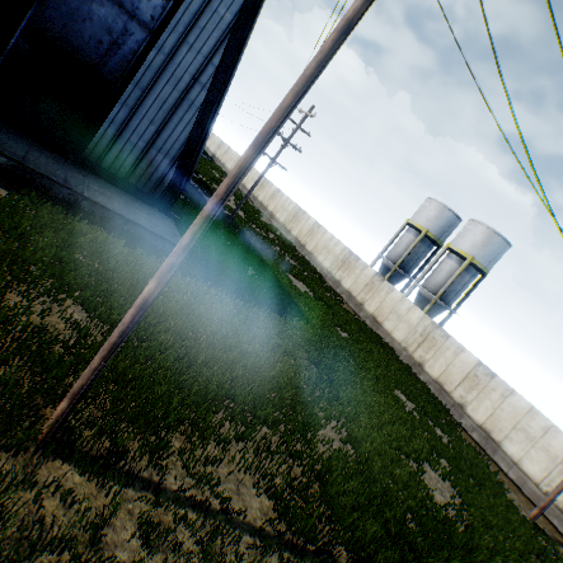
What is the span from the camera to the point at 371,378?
2089 cm

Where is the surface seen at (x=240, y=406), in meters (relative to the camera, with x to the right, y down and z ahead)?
(-0.99, 2.93, 10.16)

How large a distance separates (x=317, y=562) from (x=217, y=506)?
2.33m

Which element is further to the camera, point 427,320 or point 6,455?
point 427,320

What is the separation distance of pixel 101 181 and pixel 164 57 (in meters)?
5.69

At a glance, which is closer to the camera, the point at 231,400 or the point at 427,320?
the point at 231,400

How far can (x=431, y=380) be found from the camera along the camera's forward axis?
91.0 ft

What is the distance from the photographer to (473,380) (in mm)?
25927

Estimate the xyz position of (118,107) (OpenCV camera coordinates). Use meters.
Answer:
(-6.66, -7.16, 15.82)

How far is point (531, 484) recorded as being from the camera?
72.6ft

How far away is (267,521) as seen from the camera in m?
8.44

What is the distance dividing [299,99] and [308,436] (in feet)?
31.2

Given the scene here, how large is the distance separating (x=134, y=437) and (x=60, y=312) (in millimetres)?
3332

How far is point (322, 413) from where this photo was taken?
46.4 feet

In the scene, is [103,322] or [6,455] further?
[103,322]

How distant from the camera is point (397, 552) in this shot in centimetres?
977

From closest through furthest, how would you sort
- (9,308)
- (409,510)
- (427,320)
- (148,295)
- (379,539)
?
(148,295) → (9,308) → (379,539) → (409,510) → (427,320)

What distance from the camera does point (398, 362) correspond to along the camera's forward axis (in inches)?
1108

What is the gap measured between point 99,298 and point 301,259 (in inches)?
1118

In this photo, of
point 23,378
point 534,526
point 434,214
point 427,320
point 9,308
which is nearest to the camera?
point 23,378

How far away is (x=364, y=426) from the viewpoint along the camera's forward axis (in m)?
15.1

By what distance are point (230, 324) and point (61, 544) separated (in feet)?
30.0

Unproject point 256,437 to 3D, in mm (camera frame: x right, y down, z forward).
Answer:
(-632, 3762, 10444)
